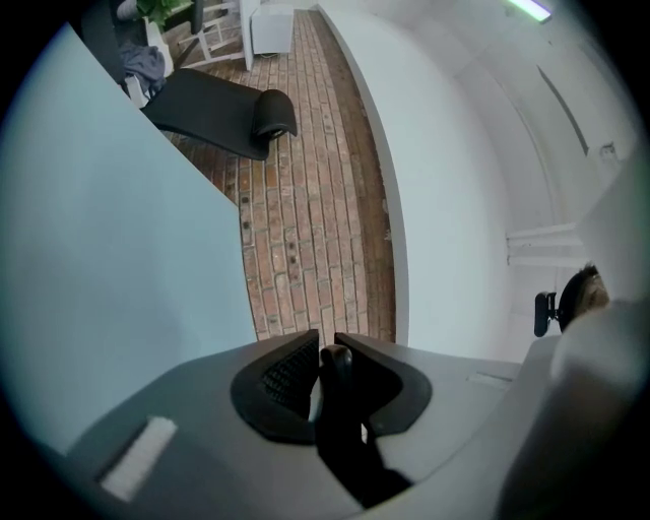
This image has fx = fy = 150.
How much more distant than the point at (199, 342) is the point at (216, 175)?
A. 0.31 m
B. 0.58 m
-> A.
Seen from the camera, which is farther off, the point at (389, 131) or the bare white wall seen at (457, 183)?
A. the point at (389, 131)
B. the bare white wall seen at (457, 183)
-> B.
Report the depth value at the brick floor seen at (306, 203).
A. 2.98 m
B. 1.39 m
C. 0.65 m
D. 0.30 m
-> C.
Which sits in front relative to the camera, the point at (370, 254) or the point at (255, 295)?
A. the point at (370, 254)
B. the point at (255, 295)
-> B.
Measure how far the point at (432, 186) and the bare white wall seen at (457, 183) are from each other.
A. 0.47 m
B. 0.14 m
C. 0.26 m
-> C.
